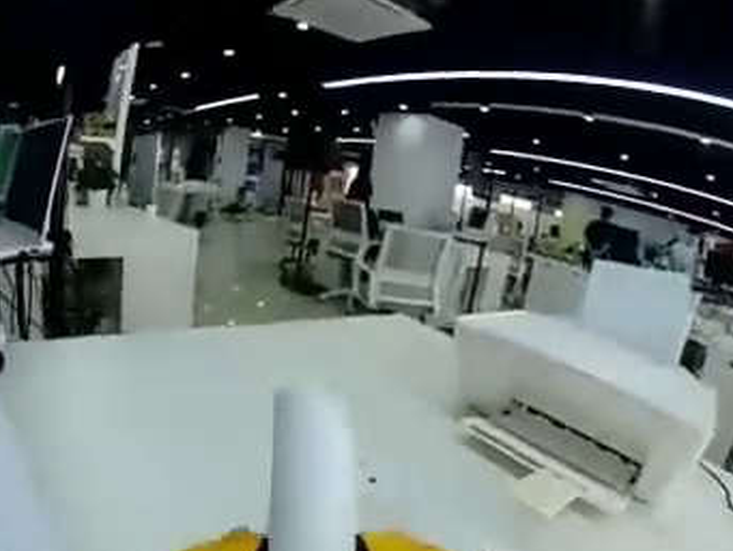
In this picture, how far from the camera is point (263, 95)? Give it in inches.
~214.2in

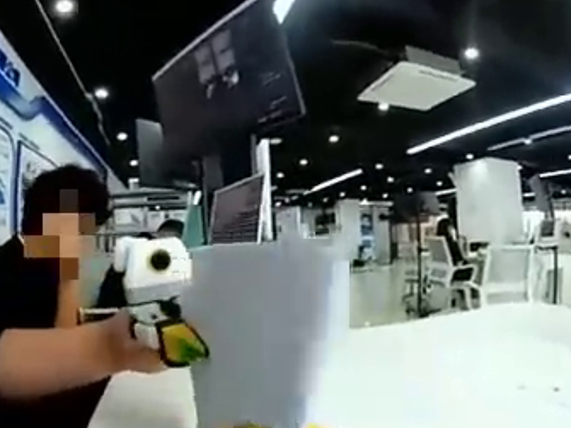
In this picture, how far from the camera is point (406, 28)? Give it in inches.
~108.1in

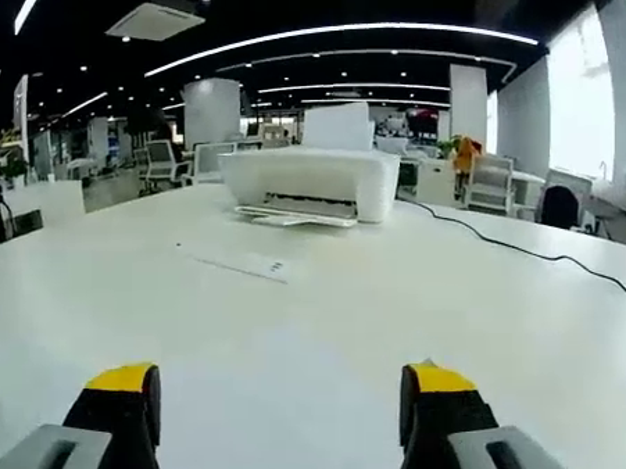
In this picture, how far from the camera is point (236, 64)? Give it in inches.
~201.3in

